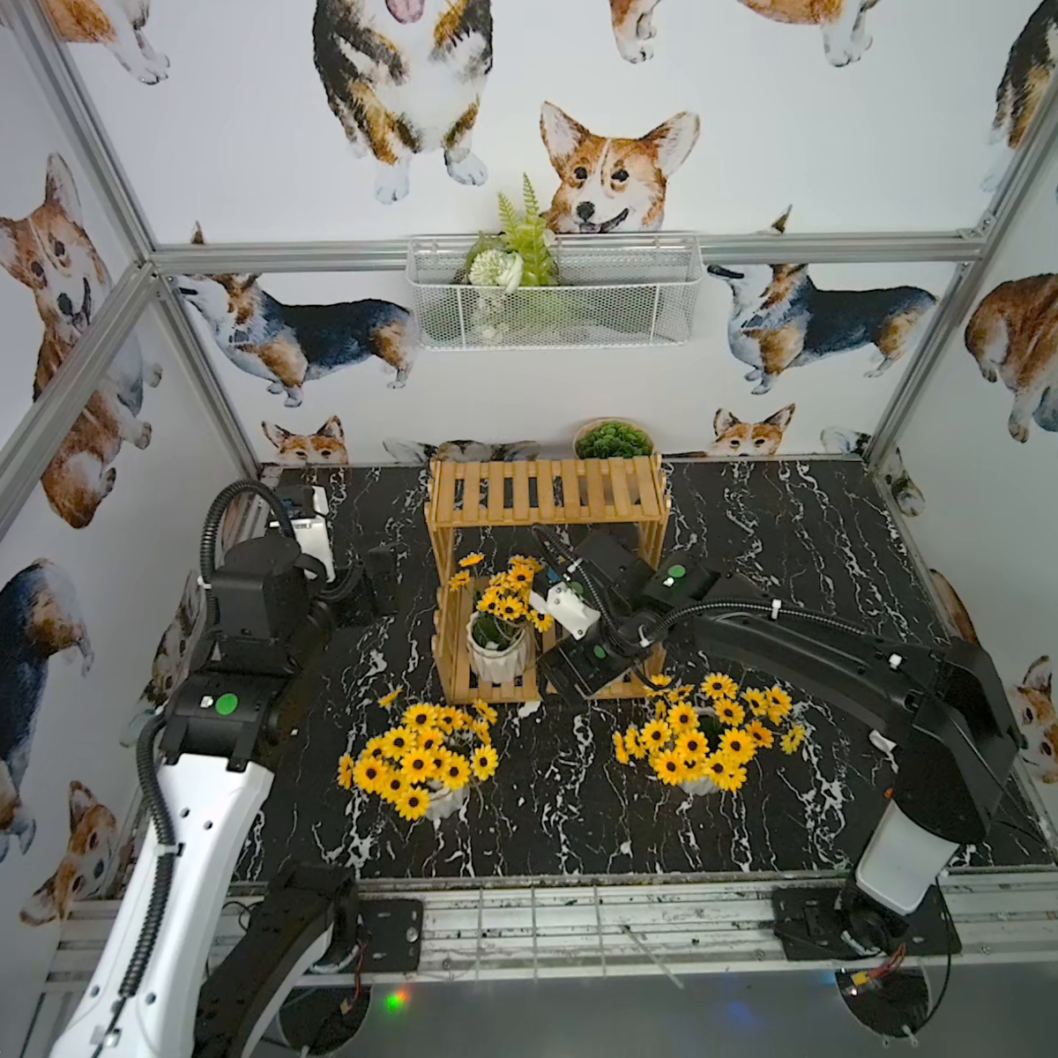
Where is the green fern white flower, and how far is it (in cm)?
(512, 257), 83.1 cm
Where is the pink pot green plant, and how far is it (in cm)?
(603, 437), 111.2 cm
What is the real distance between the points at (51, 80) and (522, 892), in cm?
109.2
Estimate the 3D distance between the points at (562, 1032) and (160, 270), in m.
1.09
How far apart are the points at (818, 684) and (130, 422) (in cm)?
91.1
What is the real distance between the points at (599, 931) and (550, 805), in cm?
14.9
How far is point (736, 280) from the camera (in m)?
1.01
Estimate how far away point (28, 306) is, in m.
0.73
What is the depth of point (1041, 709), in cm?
89.7
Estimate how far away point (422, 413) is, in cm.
119.4
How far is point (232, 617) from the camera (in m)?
0.50
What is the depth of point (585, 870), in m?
0.80
